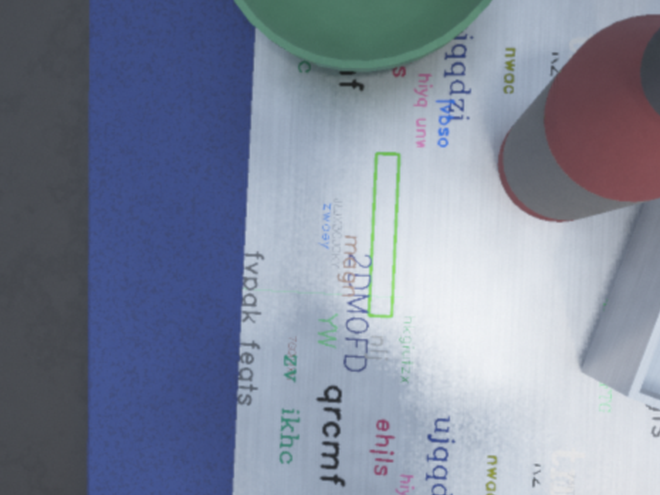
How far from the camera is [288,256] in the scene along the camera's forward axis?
32.0 centimetres

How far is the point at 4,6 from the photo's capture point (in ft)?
3.533

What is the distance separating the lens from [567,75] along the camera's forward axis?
0.665ft

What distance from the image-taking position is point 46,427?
104.9 cm

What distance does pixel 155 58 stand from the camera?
0.330m

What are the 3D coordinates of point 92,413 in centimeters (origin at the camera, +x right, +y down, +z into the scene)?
(-11.6, 8.1, 32.7)

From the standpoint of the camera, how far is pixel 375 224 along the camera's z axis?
31.7 centimetres

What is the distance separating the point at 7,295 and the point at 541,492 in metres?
0.969

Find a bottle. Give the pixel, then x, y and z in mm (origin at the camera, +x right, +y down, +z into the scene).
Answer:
(633,114), at (77, -34, 178)

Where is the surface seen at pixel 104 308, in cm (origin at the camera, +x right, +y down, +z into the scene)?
(-11.0, 3.0, 32.8)

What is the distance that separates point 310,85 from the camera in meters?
0.322

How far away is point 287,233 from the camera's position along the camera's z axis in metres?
0.320

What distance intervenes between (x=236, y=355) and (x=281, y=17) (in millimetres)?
156

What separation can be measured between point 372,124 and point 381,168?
21mm

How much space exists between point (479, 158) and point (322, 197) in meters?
0.073
